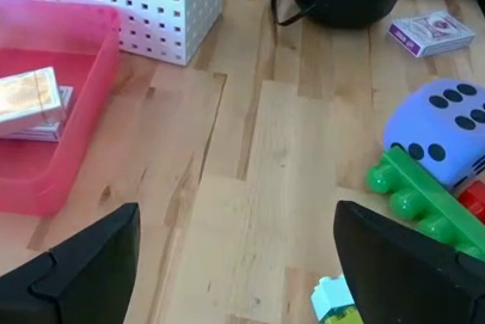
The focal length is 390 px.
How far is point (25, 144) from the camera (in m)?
0.400
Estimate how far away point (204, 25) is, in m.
0.509
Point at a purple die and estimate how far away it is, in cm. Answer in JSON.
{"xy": [453, 126], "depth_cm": 32.5}
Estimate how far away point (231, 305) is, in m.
0.303
